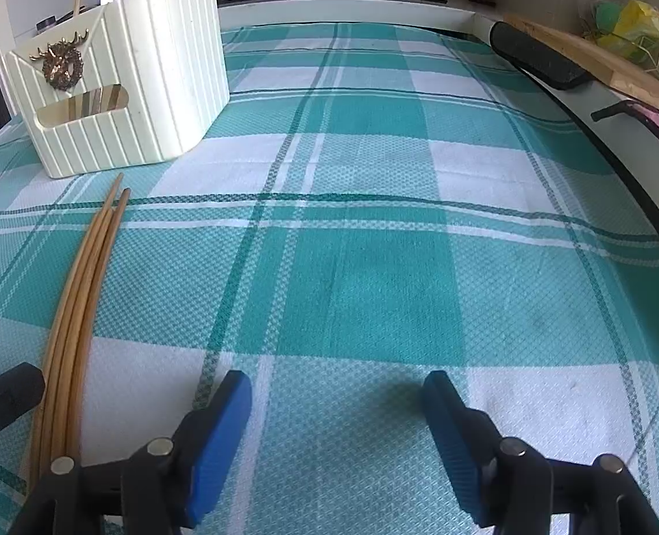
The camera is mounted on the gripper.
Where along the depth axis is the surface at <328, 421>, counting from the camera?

Around 111 mm.

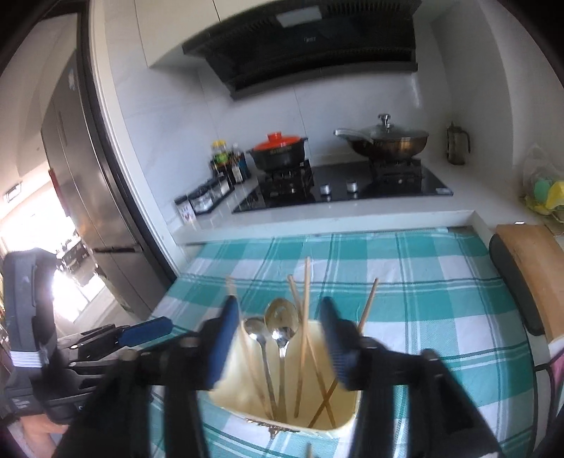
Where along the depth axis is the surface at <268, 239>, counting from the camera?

Around 646 mm.

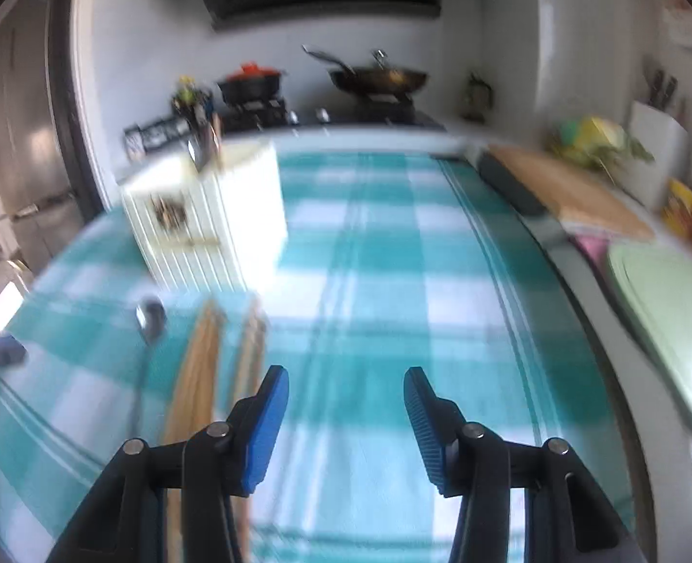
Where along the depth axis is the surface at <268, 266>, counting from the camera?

Around 312 mm.

